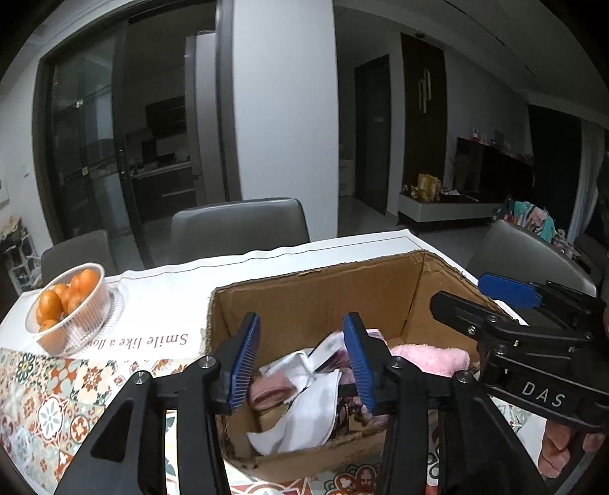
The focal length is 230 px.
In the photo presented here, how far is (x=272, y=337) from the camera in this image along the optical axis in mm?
234

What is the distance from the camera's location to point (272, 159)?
1.203 m

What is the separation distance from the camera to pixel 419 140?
6.750ft

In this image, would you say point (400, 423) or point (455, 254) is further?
point (455, 254)

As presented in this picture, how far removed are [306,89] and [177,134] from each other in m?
2.591

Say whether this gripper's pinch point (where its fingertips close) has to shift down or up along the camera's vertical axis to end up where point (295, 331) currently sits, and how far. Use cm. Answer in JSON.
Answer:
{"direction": "down", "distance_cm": 4.1}

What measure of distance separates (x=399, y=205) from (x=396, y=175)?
0.351m

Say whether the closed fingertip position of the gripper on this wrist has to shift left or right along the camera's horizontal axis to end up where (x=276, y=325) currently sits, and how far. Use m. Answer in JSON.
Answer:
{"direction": "left", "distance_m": 0.025}

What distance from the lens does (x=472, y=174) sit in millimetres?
2222

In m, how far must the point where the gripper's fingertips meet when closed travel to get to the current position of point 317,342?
0.141

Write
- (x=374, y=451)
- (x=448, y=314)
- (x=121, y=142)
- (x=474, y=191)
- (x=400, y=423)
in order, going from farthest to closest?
(x=474, y=191) → (x=121, y=142) → (x=374, y=451) → (x=448, y=314) → (x=400, y=423)

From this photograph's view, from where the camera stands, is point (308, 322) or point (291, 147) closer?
point (308, 322)

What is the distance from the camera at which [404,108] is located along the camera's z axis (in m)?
1.883

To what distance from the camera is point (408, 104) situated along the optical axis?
1841 millimetres

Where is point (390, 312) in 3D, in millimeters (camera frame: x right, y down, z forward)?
(108, 65, 268)

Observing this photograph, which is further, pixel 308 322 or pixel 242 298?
pixel 308 322

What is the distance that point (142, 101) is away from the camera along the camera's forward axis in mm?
2125

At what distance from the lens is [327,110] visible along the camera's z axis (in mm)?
1129

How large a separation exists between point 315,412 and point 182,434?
0.120 metres

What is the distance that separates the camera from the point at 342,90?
2791 millimetres

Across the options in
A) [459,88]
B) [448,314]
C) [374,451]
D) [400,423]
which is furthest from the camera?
[459,88]

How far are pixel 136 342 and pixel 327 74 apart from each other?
143.6cm

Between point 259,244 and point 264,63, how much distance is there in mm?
1065

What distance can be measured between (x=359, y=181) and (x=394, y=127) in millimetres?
1171

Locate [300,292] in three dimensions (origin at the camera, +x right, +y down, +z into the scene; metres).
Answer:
(-0.001, 0.031, 0.214)

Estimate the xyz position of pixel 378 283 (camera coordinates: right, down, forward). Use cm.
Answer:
(8.1, 2.5, 23.8)

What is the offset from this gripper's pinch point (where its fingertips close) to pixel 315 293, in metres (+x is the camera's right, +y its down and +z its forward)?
(0.013, -0.002, 0.090)
